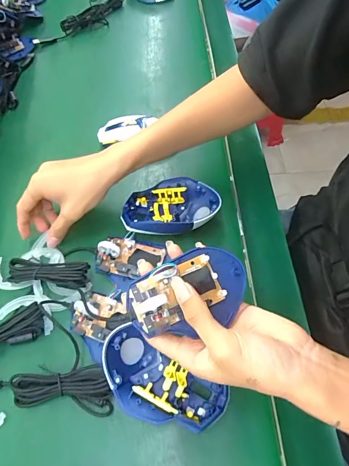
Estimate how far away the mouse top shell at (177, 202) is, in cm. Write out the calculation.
Edge pixels: (122, 221), (219, 194)
Actual size ≈ 13.0 cm
Size in the image = sqrt((219 - 122)^2 + (221 - 194)^2) = 101 px
Focal length ≈ 330 px
Depth = focal length * actual size / size in the image = 330 * 13.0 / 101 = 42.5 cm
